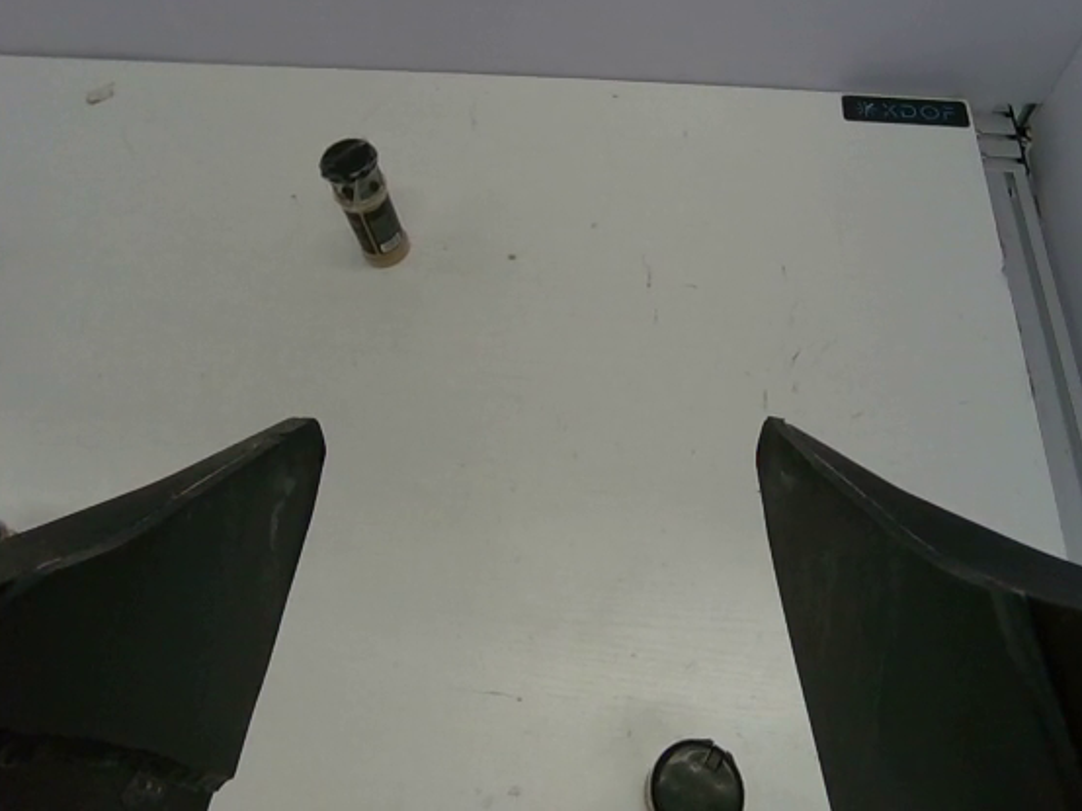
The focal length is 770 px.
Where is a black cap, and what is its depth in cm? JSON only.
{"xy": [698, 780], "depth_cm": 32.8}
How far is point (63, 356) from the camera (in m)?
0.590
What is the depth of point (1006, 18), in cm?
62.2
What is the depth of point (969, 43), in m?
0.646
